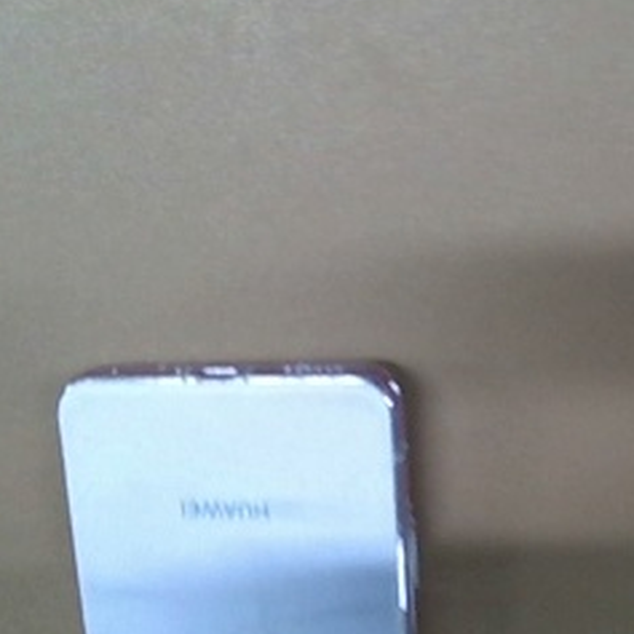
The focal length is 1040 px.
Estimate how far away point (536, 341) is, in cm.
22.3
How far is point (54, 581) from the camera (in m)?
0.24
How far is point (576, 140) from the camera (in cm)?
21.5
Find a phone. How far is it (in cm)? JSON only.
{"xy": [236, 493], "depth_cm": 21.4}
